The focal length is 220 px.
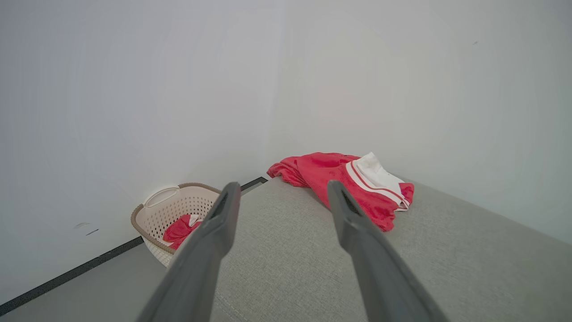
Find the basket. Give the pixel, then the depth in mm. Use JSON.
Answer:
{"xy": [174, 214], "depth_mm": 673}

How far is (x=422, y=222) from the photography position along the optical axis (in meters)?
0.334

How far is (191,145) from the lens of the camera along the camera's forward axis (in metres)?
0.654

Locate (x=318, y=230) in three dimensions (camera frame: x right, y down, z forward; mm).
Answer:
(47, 108, 309)

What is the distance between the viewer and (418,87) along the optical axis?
1.889ft

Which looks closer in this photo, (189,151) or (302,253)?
(302,253)

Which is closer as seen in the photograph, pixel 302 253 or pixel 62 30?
pixel 302 253

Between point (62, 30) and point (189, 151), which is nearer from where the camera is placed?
point (62, 30)

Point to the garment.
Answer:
(353, 185)

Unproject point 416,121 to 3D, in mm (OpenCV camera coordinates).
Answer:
(367, -91, 608)

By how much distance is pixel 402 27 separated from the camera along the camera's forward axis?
1.789ft

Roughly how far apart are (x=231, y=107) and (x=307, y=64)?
0.285 meters

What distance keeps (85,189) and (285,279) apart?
0.487m

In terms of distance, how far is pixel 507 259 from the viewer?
27.8 centimetres

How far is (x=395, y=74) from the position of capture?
23.29 inches

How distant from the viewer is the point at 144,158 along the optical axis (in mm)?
547

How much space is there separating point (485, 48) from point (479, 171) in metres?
0.309

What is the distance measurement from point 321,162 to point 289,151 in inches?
17.72

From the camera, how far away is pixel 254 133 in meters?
0.847
